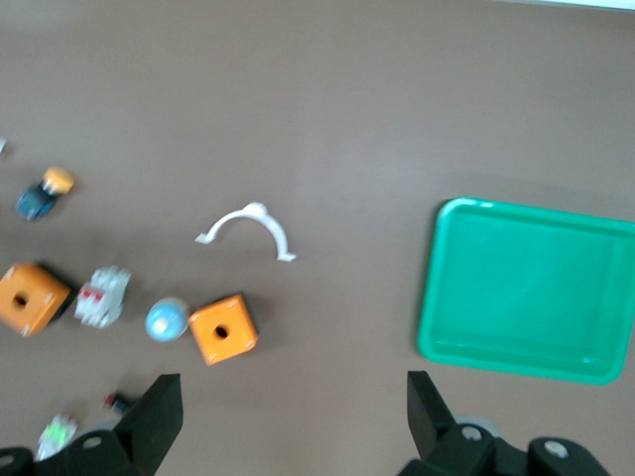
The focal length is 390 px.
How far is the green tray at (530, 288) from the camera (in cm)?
61.9
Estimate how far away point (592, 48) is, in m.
0.590
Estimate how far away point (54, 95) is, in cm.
59.3
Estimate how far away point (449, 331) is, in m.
0.627
